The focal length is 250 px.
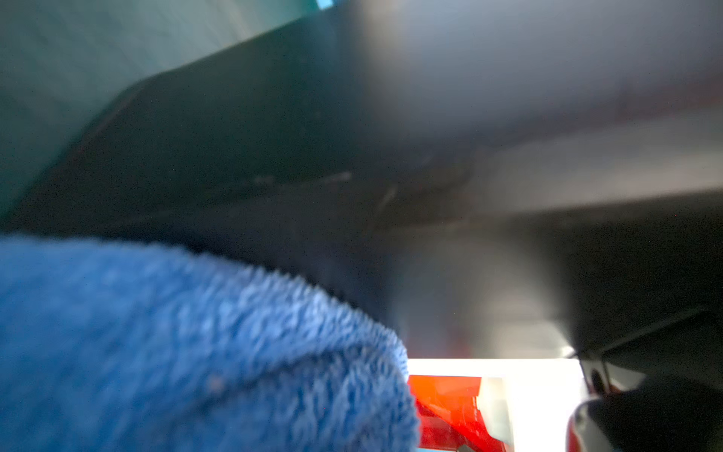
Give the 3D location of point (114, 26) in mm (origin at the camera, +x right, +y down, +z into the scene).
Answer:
(-86, -67, 88)

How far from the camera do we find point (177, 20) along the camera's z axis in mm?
112

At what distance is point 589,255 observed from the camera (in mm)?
51

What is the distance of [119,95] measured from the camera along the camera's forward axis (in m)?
0.087

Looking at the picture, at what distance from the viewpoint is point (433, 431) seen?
396mm

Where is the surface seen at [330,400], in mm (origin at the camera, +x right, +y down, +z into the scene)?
(-7, 37, 59)

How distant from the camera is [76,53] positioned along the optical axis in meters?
0.079

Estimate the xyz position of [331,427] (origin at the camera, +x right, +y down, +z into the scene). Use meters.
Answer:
(-0.006, 0.041, 0.056)

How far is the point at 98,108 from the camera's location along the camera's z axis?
83 mm

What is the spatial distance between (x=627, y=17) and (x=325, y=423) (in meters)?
0.093

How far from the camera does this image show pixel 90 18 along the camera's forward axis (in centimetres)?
8.2

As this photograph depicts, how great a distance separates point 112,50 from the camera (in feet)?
0.287

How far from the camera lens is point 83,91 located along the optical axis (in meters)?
0.080
